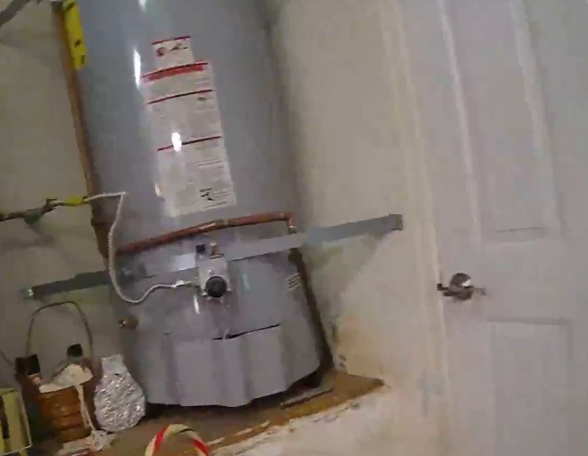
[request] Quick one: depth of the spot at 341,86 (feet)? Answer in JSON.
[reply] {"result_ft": 5.5}
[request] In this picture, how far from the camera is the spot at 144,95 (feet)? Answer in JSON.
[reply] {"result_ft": 4.8}
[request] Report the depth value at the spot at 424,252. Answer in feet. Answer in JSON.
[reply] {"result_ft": 5.0}
